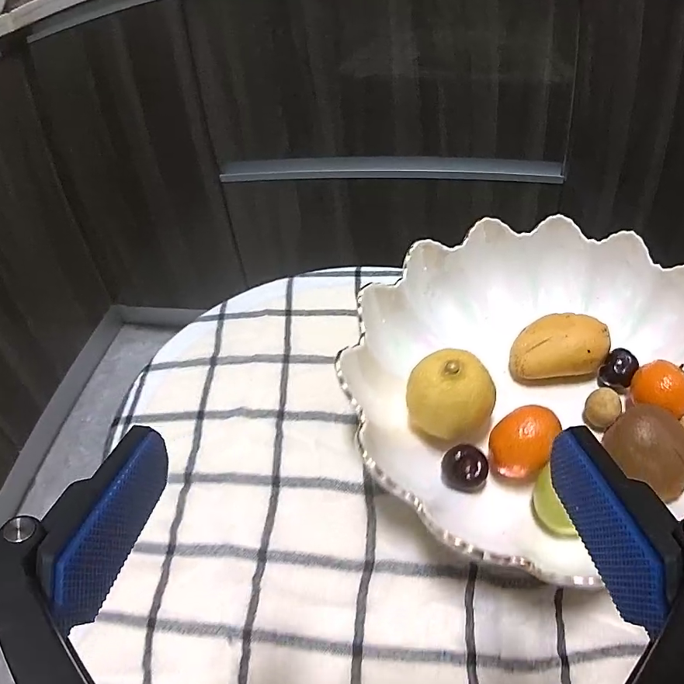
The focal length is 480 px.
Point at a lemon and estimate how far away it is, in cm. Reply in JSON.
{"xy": [452, 393], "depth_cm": 25.7}
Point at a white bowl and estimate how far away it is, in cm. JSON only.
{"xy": [473, 295], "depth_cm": 36.7}
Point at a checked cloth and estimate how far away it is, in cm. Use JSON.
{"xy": [284, 621], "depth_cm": 21.7}
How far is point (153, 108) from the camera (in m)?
0.729
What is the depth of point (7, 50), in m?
0.626
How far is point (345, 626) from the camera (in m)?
0.214
